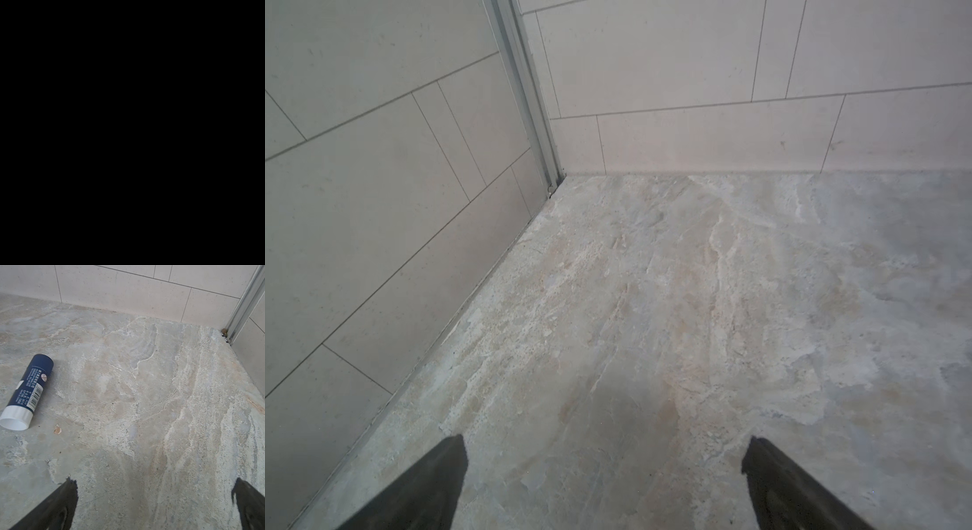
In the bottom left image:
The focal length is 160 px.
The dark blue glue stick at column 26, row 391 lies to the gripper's left.
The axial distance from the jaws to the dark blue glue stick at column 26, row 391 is 107mm.
